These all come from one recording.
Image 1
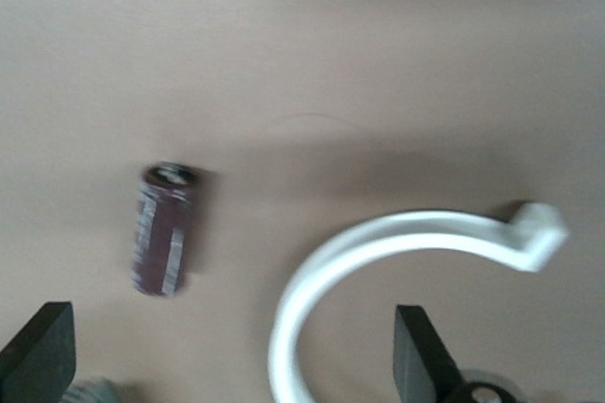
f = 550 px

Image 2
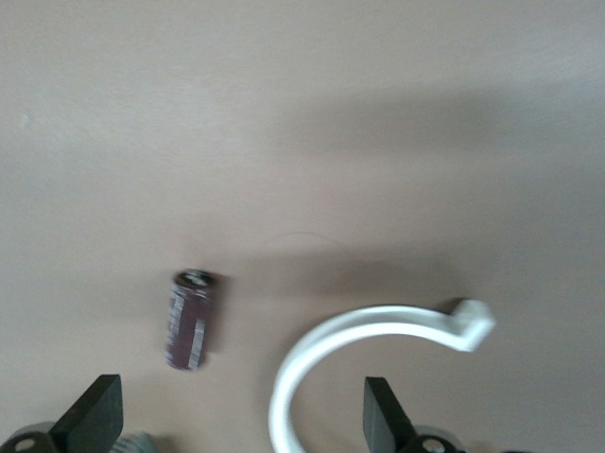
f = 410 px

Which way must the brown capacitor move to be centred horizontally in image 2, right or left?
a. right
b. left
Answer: a
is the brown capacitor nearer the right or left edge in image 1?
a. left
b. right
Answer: a
